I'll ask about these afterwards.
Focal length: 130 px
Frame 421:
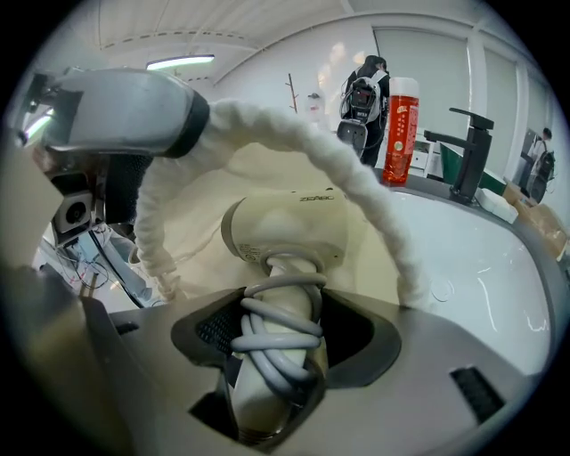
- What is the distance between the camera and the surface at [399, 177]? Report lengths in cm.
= 23.5
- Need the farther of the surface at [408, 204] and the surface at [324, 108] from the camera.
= surface at [324, 108]
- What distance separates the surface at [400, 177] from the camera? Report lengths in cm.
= 23.2
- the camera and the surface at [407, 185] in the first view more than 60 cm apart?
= nope
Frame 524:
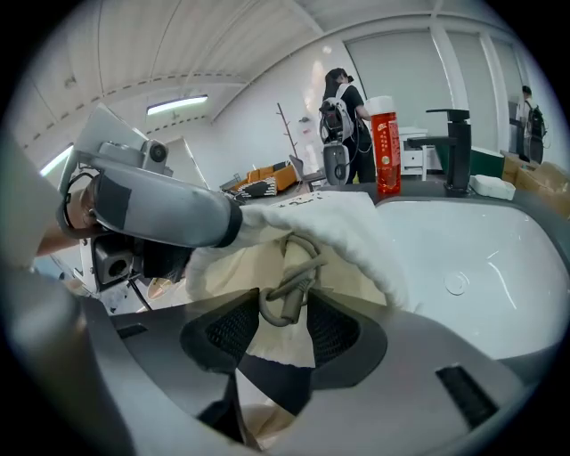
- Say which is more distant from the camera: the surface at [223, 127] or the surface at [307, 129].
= surface at [223, 127]
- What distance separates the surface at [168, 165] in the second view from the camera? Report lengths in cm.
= 287.1
